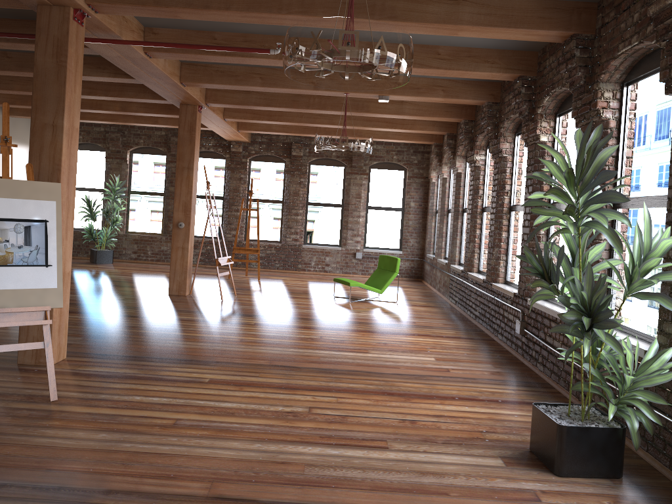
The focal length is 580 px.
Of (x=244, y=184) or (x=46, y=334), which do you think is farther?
(x=244, y=184)

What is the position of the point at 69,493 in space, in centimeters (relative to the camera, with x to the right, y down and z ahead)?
(-131, 132, 286)

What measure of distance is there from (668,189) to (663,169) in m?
0.51

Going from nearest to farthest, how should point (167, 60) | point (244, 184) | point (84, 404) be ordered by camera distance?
point (84, 404) → point (167, 60) → point (244, 184)

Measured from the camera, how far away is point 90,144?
565 inches

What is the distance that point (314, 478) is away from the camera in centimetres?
320

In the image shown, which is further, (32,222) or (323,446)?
(32,222)

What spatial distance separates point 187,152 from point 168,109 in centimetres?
190

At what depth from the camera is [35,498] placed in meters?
2.80

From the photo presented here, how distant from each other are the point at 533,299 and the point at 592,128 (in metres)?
2.10

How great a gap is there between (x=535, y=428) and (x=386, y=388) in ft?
5.00

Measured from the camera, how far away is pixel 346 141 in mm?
7554

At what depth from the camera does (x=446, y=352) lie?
6.51 m

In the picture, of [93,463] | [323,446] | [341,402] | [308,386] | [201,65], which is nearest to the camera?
[93,463]

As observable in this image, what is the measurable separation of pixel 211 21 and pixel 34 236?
300 centimetres

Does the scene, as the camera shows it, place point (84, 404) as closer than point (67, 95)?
Yes

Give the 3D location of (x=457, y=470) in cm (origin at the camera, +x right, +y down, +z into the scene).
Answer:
(72, 144, 343)

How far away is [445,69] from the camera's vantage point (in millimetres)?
6385

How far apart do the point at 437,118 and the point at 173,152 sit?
727cm

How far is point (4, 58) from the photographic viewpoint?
788cm

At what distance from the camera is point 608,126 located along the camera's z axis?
482 centimetres

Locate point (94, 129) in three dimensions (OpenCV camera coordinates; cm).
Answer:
(-588, -233, 1416)

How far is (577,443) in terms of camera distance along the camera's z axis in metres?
3.41
